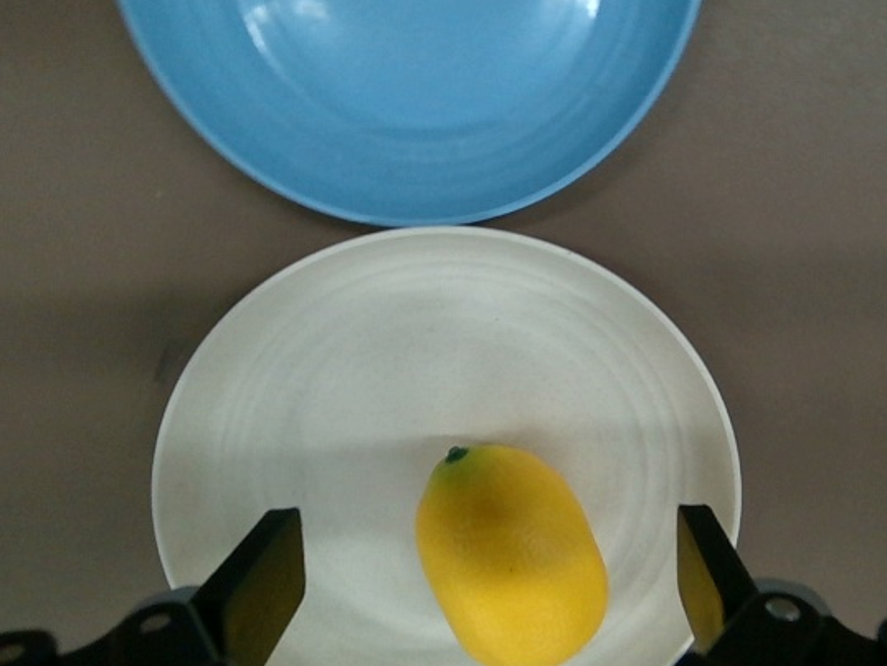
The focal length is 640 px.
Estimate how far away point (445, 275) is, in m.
0.239
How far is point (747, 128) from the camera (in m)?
0.247
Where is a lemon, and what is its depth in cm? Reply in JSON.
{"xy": [507, 556], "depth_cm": 20.5}
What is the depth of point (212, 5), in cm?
22.0
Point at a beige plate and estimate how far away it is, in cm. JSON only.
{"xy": [331, 379], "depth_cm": 25.1}
